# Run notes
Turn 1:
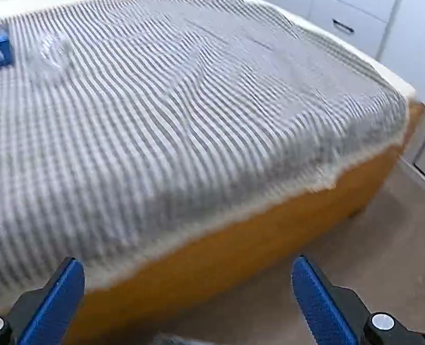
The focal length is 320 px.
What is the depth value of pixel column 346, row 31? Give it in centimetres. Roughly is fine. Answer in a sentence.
Pixel column 346, row 31 sits about 124 centimetres away.
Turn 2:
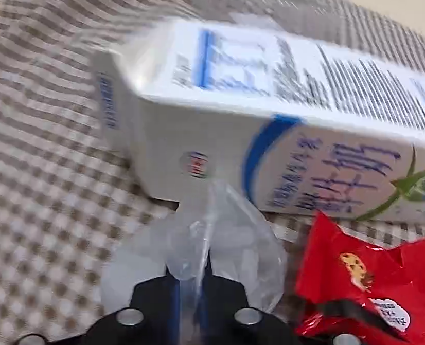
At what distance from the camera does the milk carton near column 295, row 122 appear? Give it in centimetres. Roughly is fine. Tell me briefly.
About 12 centimetres from the camera.
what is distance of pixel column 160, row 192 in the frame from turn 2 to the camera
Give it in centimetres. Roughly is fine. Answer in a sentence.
It's 16 centimetres away.
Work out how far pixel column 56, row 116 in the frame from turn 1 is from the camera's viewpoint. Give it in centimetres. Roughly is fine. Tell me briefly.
About 35 centimetres from the camera.
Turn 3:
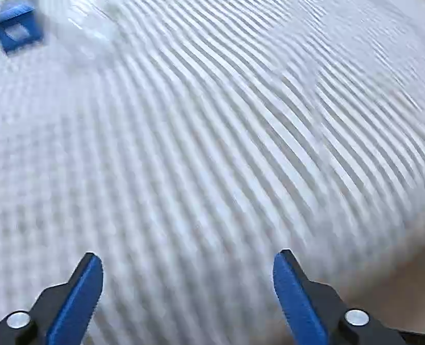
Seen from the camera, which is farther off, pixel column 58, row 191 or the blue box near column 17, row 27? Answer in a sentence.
The farther one is the blue box near column 17, row 27.
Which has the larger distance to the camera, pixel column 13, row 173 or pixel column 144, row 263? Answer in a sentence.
Pixel column 13, row 173 is deeper.
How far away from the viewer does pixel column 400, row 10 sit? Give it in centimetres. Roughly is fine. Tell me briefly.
Around 39 centimetres.
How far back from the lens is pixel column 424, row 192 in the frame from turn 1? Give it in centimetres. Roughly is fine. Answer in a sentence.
The depth is 111 centimetres.
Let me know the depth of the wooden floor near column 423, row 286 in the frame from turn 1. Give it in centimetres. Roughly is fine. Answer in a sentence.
I'd estimate 77 centimetres.
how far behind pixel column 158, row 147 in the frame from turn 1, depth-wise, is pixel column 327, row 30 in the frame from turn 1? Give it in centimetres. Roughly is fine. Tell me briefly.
Roughly 98 centimetres farther from the camera.
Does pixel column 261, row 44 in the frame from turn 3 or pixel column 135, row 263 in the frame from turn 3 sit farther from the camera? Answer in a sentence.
Pixel column 261, row 44 in the frame from turn 3 lies farther out.
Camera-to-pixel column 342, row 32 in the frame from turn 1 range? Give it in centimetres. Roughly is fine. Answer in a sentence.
That's 126 centimetres.
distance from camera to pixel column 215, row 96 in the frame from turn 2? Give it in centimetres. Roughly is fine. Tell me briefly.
11 centimetres from the camera.
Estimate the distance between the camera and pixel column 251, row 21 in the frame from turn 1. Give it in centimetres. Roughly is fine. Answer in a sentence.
I'd say 78 centimetres.
